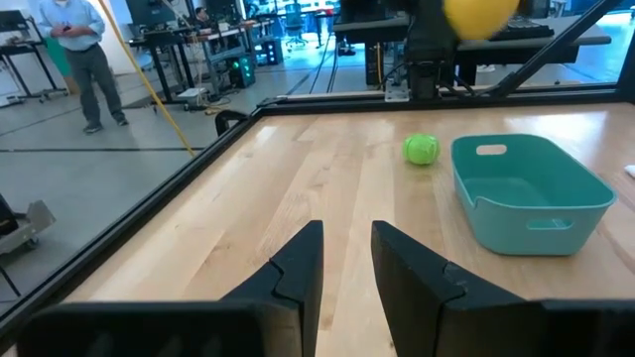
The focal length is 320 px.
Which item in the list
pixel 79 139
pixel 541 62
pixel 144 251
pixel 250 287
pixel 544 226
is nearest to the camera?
pixel 250 287

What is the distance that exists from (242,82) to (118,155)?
195.2 cm

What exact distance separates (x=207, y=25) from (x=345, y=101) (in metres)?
3.73

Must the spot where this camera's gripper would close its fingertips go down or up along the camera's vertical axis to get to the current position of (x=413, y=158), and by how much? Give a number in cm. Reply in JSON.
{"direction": "up", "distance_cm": 5.1}

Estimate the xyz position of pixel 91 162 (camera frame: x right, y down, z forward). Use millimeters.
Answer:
(-1947, -165, 2717)

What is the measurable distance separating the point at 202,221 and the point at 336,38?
93.1 cm

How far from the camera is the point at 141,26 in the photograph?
140.96 inches

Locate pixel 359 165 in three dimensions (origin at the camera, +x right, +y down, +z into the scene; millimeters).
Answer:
(58, -24, 473)

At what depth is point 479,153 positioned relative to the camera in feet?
1.26

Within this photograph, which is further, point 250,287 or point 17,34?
point 17,34

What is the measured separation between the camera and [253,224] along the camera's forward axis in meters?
0.37

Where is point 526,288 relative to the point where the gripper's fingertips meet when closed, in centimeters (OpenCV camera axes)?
(15.3, 6.5, 14.2)

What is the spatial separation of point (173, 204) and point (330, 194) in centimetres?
21.2

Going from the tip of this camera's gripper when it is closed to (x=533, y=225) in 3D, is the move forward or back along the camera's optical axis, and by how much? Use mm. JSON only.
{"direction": "forward", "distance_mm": 151}

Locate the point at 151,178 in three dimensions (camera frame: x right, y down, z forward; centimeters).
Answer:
(-122.2, -1.8, 231.7)

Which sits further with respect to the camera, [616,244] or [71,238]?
[71,238]

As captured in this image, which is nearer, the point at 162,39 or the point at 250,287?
the point at 250,287

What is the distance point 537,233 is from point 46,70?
625.9 centimetres

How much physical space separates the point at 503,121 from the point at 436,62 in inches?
6.69

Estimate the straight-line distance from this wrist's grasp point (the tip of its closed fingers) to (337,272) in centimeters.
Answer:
19.2

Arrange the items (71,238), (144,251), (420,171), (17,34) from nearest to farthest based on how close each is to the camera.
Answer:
(144,251) < (420,171) < (71,238) < (17,34)

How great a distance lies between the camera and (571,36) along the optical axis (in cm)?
56.0

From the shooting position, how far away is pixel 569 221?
25.4 centimetres

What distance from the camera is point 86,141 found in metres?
3.25

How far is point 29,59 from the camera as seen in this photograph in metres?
4.59

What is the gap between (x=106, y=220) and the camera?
1876mm

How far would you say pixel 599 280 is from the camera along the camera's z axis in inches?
9.87
